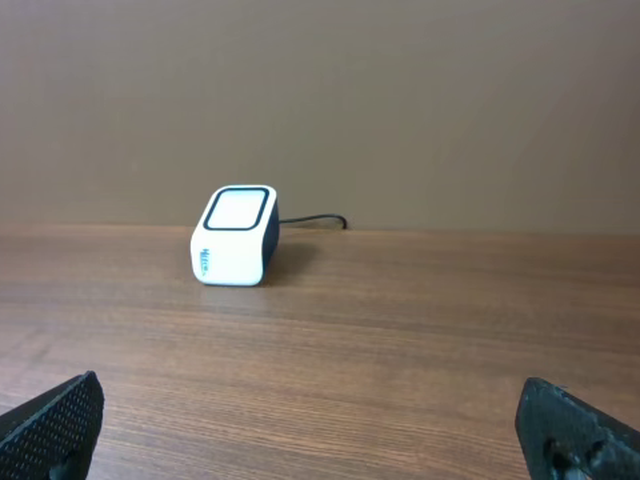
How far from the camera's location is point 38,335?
1.483 ft

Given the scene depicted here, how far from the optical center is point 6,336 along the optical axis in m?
0.45

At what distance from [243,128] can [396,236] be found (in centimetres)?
26.9

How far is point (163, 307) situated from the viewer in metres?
0.49

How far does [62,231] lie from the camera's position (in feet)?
2.38

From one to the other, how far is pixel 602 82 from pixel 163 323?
0.57 m

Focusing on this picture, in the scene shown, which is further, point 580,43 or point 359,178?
point 359,178

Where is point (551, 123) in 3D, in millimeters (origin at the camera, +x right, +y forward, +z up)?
(286, 538, 145)

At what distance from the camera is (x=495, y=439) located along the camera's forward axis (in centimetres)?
30.5

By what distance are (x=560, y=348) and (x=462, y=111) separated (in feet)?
1.02

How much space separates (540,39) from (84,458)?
58.2cm

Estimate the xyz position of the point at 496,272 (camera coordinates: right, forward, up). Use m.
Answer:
(0.207, 0.512, -0.038)

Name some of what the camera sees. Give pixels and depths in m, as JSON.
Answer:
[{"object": "back wall", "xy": [314, 222], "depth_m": 0.663}]

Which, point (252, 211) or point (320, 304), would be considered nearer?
point (320, 304)

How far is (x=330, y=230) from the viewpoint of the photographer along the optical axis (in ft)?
2.15

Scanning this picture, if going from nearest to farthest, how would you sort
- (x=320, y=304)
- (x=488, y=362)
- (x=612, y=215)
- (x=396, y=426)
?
1. (x=396, y=426)
2. (x=488, y=362)
3. (x=320, y=304)
4. (x=612, y=215)

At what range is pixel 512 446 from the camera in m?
0.30

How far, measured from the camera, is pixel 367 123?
1.907 feet
